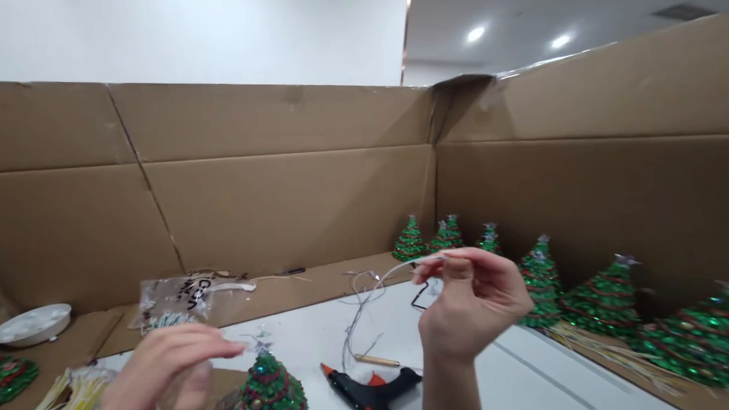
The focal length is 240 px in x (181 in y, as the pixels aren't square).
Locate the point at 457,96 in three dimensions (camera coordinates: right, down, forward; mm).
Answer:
(225, -370, 723)

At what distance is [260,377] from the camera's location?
0.770ft

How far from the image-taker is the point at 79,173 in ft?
1.159

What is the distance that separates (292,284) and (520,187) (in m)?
0.651

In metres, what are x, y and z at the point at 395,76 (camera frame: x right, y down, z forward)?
(0.197, -1.261, 1.988)

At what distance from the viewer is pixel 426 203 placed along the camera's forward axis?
845 mm

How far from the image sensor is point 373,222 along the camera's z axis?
0.773 m

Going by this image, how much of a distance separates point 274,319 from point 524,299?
0.487 metres

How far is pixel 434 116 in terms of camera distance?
72.5 centimetres

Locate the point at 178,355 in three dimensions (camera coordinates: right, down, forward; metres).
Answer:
(-0.107, 0.118, 0.111)

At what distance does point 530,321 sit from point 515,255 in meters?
0.256

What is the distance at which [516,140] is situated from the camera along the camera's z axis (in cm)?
63.1

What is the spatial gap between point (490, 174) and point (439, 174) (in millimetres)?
136

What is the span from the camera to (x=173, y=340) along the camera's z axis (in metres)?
0.120

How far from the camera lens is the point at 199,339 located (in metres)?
0.126

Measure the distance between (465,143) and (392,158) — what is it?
0.176 m

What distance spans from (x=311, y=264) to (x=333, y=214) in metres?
0.216

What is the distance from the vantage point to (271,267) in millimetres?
643
